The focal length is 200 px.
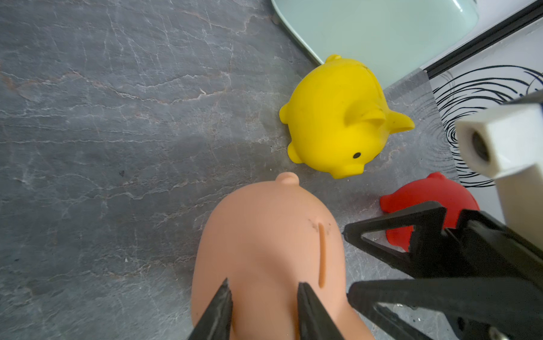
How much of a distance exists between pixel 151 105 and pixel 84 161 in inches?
2.64

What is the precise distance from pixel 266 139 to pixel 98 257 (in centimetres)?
18.3

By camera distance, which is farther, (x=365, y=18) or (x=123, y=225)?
(x=365, y=18)

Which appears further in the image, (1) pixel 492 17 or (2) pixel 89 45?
(1) pixel 492 17

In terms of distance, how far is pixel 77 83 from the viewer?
0.504ft

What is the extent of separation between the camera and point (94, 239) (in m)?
0.136

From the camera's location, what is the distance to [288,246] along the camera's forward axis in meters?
0.102

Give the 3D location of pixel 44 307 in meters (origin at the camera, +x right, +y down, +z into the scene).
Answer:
(-0.138, 0.079, 0.115)

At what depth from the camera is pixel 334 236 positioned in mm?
121

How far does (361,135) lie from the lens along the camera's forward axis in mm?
188

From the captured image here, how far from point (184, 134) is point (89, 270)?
12.0 centimetres

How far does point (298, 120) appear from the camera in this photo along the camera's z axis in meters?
0.222

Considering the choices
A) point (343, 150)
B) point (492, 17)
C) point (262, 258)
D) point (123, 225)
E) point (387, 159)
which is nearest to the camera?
point (262, 258)

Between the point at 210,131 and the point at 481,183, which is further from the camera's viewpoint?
the point at 481,183

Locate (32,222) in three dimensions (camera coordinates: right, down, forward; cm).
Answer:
(-15.3, 3.1, 12.2)

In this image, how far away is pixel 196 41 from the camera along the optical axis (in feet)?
0.733

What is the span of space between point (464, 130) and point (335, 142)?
88 millimetres

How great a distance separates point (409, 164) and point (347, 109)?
0.329 metres

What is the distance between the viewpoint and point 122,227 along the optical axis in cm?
14.6

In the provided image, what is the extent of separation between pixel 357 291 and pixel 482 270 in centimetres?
7.7

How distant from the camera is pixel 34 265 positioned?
0.118 metres

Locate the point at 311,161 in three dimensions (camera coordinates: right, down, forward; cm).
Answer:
(4.4, -0.8, 22.3)

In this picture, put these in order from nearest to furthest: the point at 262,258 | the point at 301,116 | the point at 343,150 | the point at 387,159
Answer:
the point at 262,258 < the point at 343,150 < the point at 301,116 < the point at 387,159
